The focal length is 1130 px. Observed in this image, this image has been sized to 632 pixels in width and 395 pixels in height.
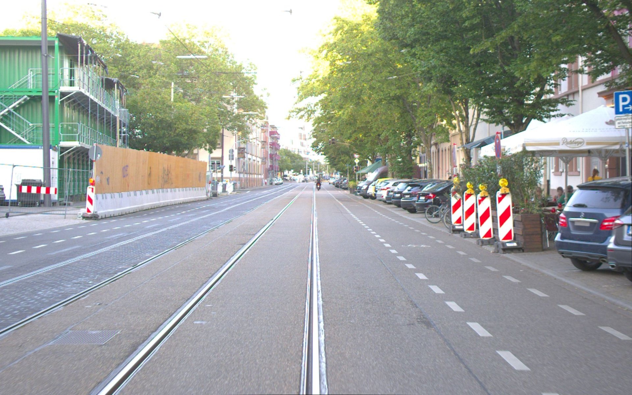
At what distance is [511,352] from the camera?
33.6ft

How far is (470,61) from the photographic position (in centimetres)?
3310

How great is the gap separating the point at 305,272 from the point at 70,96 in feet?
139

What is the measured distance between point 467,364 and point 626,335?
9.33ft

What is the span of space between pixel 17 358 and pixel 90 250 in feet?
47.9

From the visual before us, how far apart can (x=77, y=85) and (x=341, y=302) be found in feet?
153

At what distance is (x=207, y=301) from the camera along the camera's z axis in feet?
46.3

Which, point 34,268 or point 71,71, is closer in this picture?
point 34,268

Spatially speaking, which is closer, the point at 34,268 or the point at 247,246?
the point at 34,268

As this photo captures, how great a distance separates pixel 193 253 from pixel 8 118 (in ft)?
126

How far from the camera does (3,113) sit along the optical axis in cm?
5787

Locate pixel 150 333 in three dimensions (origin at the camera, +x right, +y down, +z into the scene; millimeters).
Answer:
(-1595, 1359, 11046)

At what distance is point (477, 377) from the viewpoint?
8885mm

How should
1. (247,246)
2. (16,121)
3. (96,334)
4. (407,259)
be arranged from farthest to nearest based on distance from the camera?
(16,121) > (247,246) > (407,259) > (96,334)

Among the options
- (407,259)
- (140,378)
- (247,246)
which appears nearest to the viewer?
(140,378)

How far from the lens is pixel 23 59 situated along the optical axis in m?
60.4

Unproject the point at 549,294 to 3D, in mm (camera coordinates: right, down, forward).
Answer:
(3231, 1377, 15467)

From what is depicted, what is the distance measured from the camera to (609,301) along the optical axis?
15.0 meters

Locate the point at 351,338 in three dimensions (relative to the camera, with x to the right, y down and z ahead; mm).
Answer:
(357, 1372, 10711)

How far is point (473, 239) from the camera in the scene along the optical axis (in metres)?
28.5

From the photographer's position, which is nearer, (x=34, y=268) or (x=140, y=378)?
(x=140, y=378)

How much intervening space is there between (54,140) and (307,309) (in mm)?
49780

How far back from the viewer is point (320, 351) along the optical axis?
10193 mm
